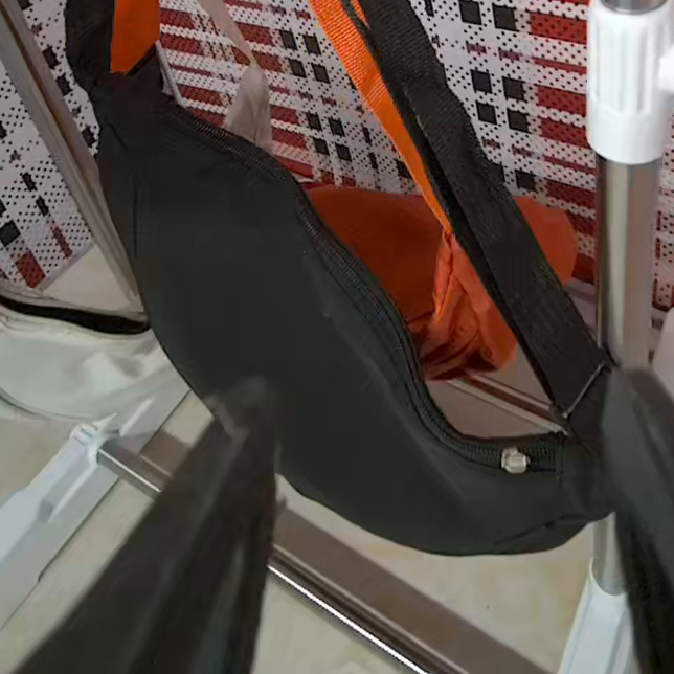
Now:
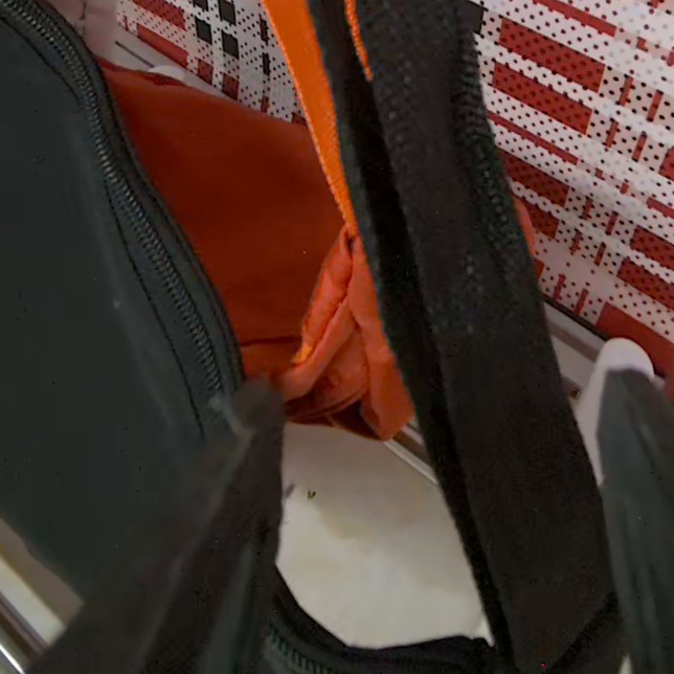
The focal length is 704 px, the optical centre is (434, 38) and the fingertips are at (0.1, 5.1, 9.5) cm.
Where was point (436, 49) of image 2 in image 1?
[455, 128]
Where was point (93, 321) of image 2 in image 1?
[321, 326]
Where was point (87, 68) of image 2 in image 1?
[292, 187]
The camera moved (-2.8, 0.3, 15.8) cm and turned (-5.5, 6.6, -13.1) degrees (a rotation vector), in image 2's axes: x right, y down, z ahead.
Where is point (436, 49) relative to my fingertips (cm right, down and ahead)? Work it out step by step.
In image 1: (455, 128)
Lens distortion: small
With the camera's turn undone = (455, 128) rotated by (5.5, -6.6, 13.1) degrees = (361, 54)
Disparity in x = 361 − 436 = -75 px
Pixels from centre = 361 − 434 = -73 px
Depth = (focal length × move right − pixels from centre × move ahead) / disparity = (704 × (-2.8) − (-73) × 15.8) / (-75) = (-1971.2 − (-1153.4)) / (-75) = -817.8 / (-75) = 10.9 cm
Right of the camera = (x − centre x) × depth / focal length = (436 − 434) × 10.9 / 704 = 0.0 cm
Down from the camera = (y − centre y) × depth / focal length = (49 − 38) × 10.9 / 704 = 0.2 cm
Offset = (right, down, depth) − fingertips = (0.0, 0.2, 10.9) − (0.1, 5.1, 9.5) = (-0.1, -4.9, 1.4) cm
Between the fingers? no
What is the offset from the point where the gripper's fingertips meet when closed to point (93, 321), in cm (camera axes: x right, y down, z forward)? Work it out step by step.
In image 1: (321, 326)
Lens distortion: small, but non-square pixels can throw off triangulation
Estimated depth ≈ 20.3 cm
Right of the camera ≈ -9.8 cm
Down from the camera ≈ 7.6 cm
Offset = (right, down, depth) − fingertips = (-9.8, 7.6, 20.3) − (0.1, 5.1, 9.5) = (-9.9, 2.5, 10.8) cm
Between the fingers? no
